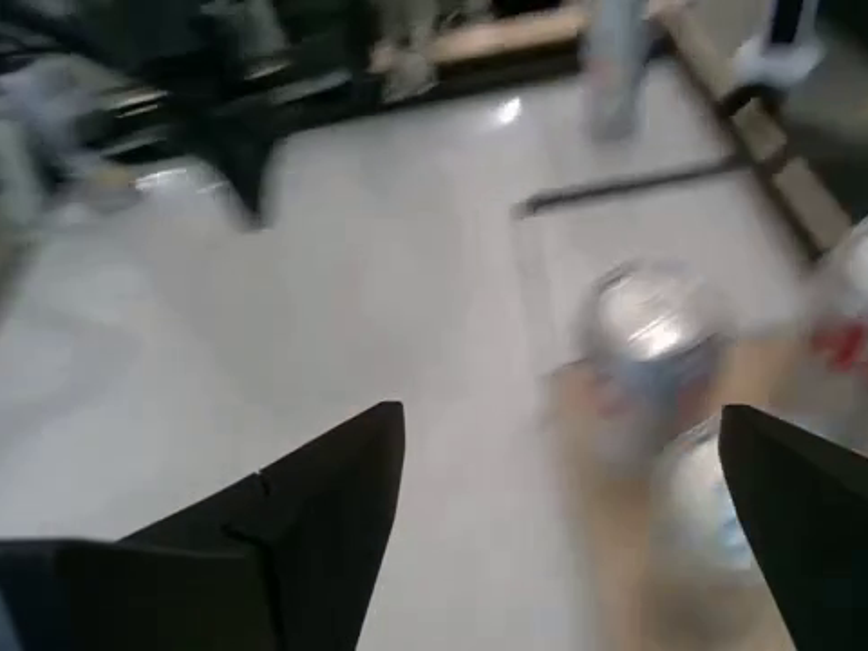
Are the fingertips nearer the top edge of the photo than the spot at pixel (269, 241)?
No.

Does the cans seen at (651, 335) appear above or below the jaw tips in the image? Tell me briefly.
The cans seen at (651, 335) appears above the jaw tips in the image.

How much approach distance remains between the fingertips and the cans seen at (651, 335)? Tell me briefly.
The cans seen at (651, 335) are 0.132 meters ahead.

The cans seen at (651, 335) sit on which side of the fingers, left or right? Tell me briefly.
I'd say right.

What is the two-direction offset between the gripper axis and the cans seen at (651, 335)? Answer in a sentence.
It's 0.047 meters to the right and 0.032 meters down in the gripper's frame.

